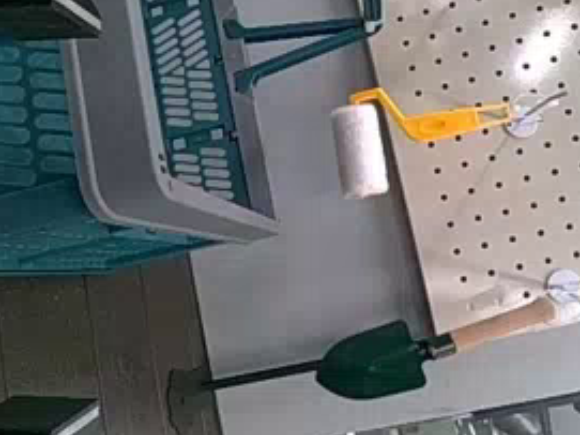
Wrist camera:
I want the one farther from the camera, point x=16, y=335 or point x=311, y=204.
Answer:
Point x=311, y=204
So how far away from us is point x=123, y=198 in this picture?
Answer:
174mm
Is the crate at x=176, y=110 less than 170mm from the camera? Yes or no? Write "n/a" for anything that's not in the picture.
Answer:
No
